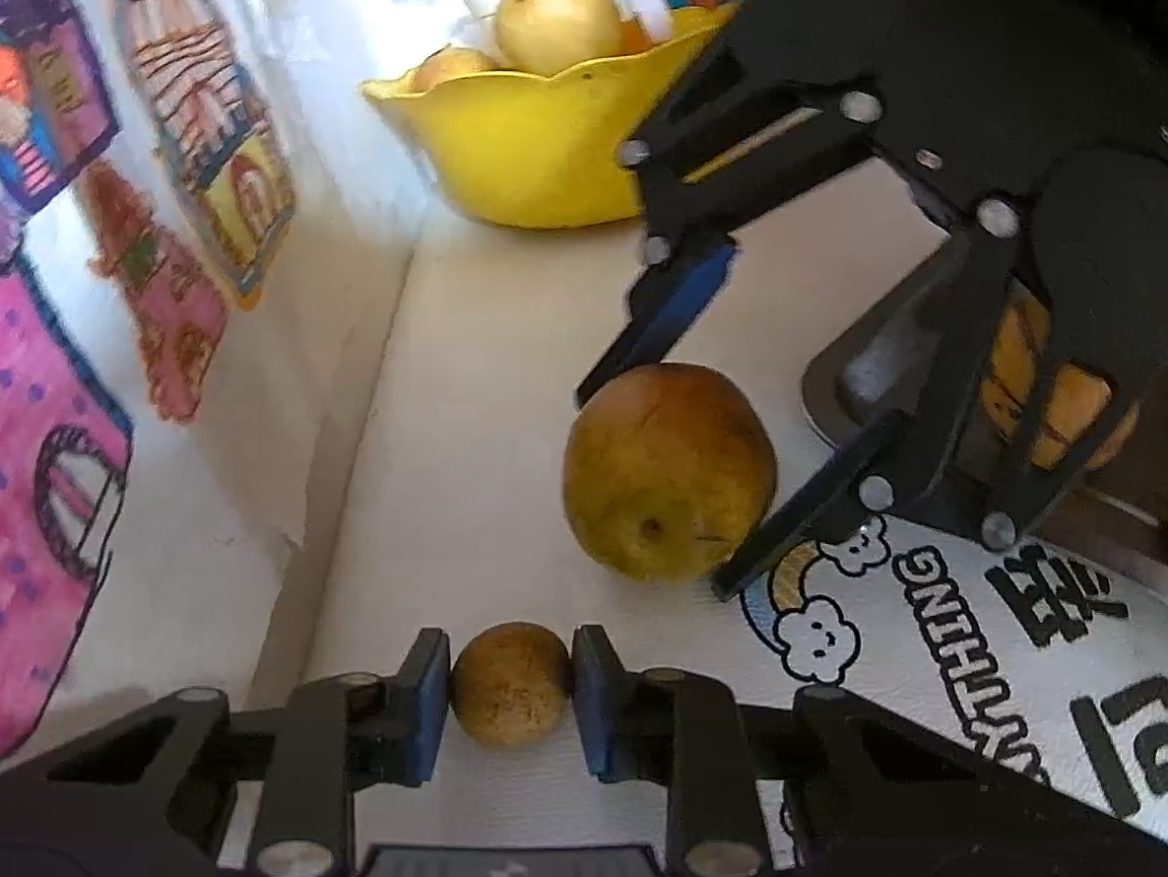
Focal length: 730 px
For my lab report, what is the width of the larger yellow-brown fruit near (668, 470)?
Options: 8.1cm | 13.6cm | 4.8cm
4.8cm
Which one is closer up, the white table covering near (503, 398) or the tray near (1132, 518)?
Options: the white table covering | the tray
the tray
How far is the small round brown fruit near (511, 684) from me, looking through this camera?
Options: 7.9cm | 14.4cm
14.4cm
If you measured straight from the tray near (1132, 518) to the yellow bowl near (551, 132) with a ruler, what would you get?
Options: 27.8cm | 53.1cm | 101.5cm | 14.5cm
27.8cm
